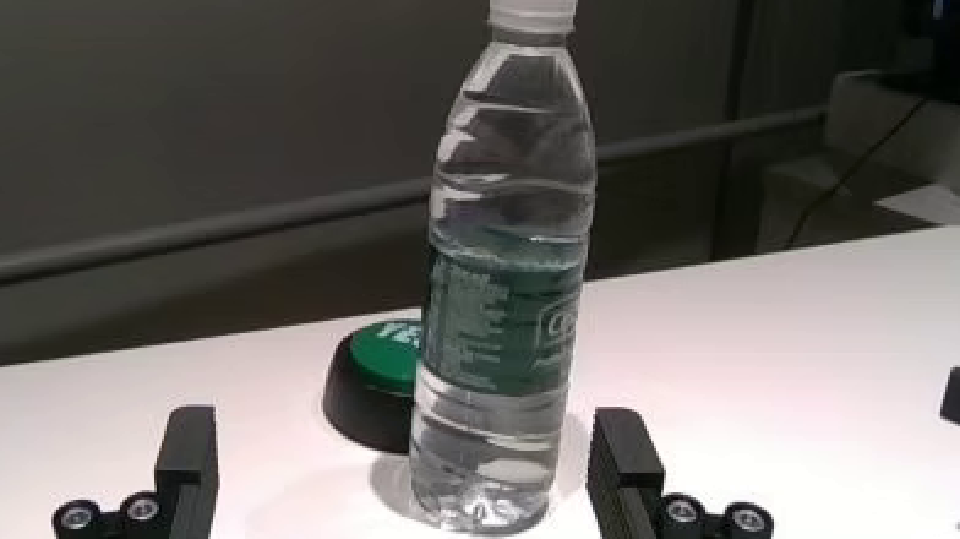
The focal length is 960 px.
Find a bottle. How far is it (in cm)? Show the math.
Pixel: (508, 258)
Edges: (428, 242), (586, 263)
Span in pixels = sqrt((586 - 428)^2 + (263 - 242)^2) = 159 px
Real span: about 6.1 cm
Distance from the camera = focal length * real span / span in pixels = 960 * 6.1 / 159 = 36.8 cm
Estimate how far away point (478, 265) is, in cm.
36.0
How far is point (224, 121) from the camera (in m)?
0.99
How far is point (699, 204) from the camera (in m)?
1.43
